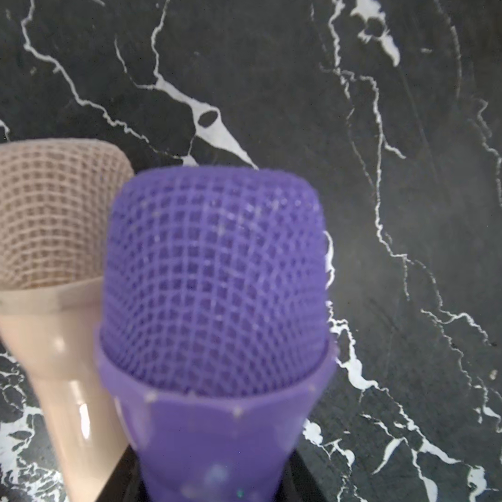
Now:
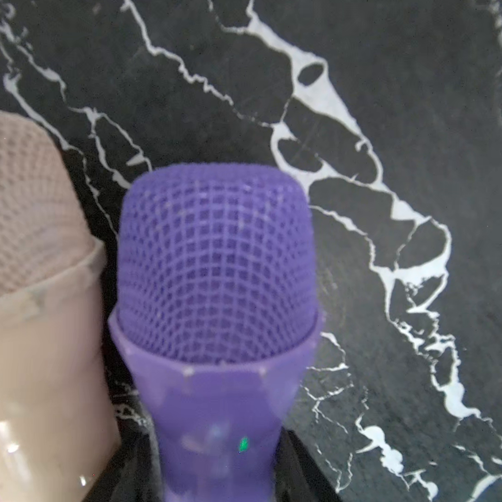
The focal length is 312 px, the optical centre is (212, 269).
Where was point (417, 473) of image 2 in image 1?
[335, 442]
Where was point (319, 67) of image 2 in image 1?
[214, 114]
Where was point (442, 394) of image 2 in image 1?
[345, 370]
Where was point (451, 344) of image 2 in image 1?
[345, 327]
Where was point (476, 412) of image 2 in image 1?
[374, 383]
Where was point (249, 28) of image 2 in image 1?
[157, 86]
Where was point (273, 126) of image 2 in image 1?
[182, 158]
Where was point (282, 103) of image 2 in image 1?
[187, 140]
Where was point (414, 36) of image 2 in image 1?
[283, 91]
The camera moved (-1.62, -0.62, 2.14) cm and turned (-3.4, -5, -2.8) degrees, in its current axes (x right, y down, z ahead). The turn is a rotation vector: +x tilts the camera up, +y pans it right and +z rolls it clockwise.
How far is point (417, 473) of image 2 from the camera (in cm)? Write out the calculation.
Match in image 1: (335, 442)
Lens distortion: small, but non-square pixels can throw off triangulation
Depth ≈ 13.0 cm
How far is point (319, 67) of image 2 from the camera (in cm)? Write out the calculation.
Match in image 1: (214, 114)
Lens distortion: small, but non-square pixels can throw off triangulation
Depth ≈ 8.3 cm
